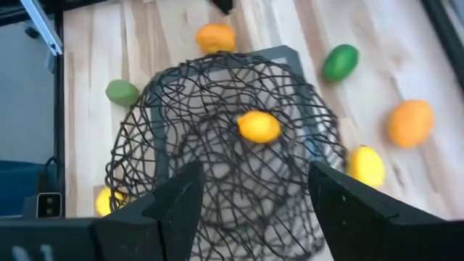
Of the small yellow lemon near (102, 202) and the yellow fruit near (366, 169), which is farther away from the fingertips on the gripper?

The small yellow lemon.

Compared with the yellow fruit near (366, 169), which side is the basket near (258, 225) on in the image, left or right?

Left.

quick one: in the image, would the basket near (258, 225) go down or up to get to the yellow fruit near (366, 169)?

Up.

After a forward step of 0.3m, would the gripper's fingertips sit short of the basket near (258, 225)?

No.

